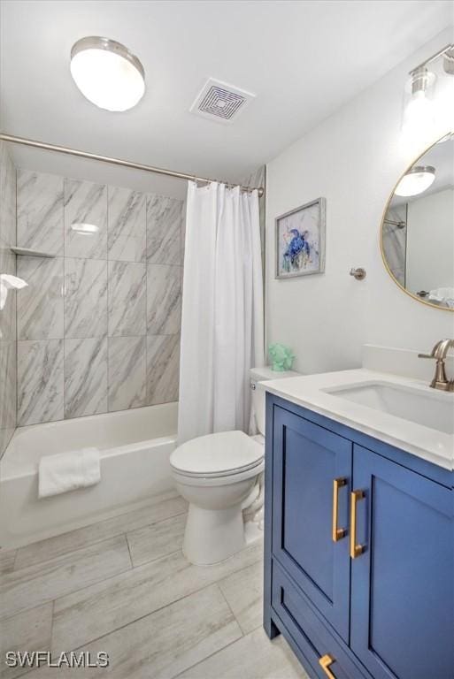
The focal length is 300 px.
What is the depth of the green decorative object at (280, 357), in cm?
188.8
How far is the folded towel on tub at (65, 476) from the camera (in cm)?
159.7
